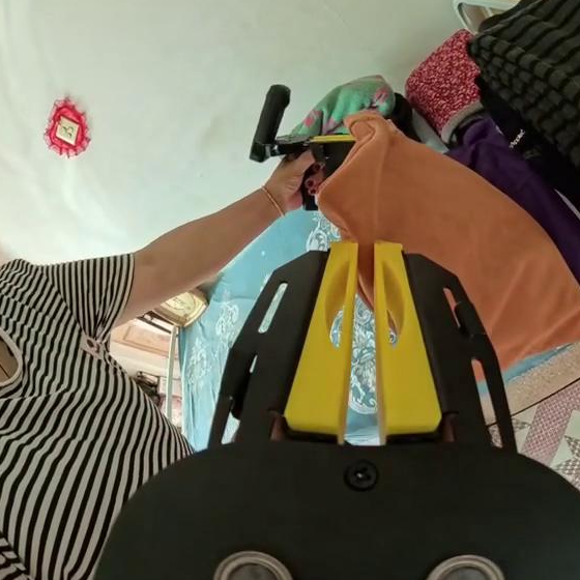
The point at (x=211, y=372) has a depth from the camera of 1.74 m.
The point at (x=527, y=12) appears at a camera distance of 0.23 m.
The range from the camera to the point at (x=550, y=65) is 0.20 m.
The photo places the point at (x=110, y=223) at a depth of 1.64 m.
From the lens, the point at (x=487, y=143) is about 0.50 m away.
Looking at the point at (x=145, y=340) and the point at (x=191, y=375), what sits nearer the lens is the point at (x=191, y=375).
The direct distance between the point at (x=145, y=340) and the point at (x=487, y=143) works out to 3.41 m.
